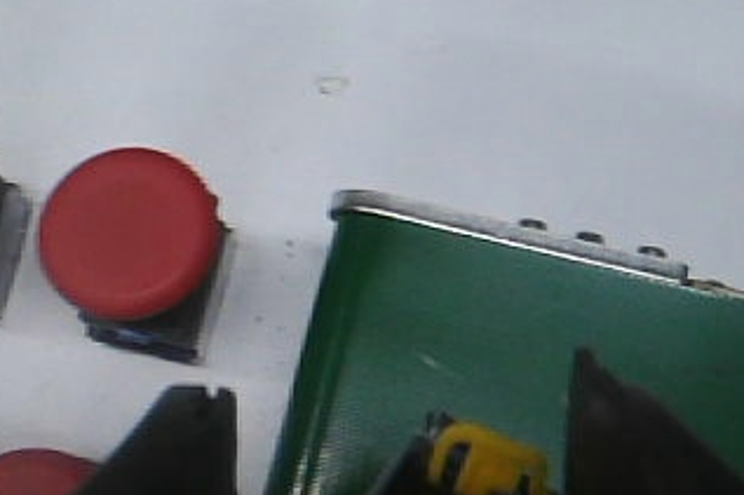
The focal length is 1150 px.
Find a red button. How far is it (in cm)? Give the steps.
Position in the image: (127, 233)
Edge pixels: (67, 296), (191, 171)
Size in pixels = √((191 - 67)² + (296 - 171)²) = 176 px
True size ≈ 3.7 cm
Depth = focal length × true size / size in pixels = 1150 × 3.7 / 176 = 24.2 cm
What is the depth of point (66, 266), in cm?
24.8
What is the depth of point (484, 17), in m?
0.35
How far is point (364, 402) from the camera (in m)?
0.25
